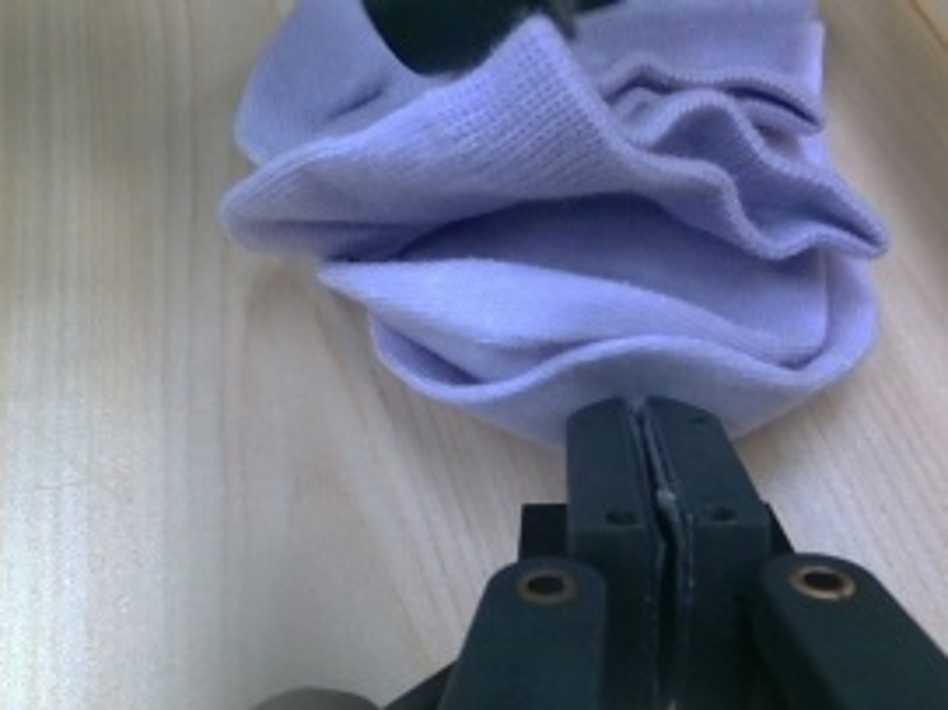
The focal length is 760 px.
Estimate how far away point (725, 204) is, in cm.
9.3
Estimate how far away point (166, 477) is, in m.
0.120
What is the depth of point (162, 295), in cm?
13.5
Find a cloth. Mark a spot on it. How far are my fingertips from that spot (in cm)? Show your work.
Where the fingertips would meet: at (628, 477), depth ~ 11.2 cm
Cloth: at (589, 222), depth ~ 10.4 cm
Forward = object depth - fingertip depth = 10.4 - 11.2 = -0.8 cm
Right of the fingertips ~ -0.6 cm
Down from the fingertips ~ -3.6 cm
Total distance = sqrt(forward**2 + right**2 + down**2) = sqrt((-0.8)**2 + (-0.6)**2 + (-3.6)**2) = 3.7 cm
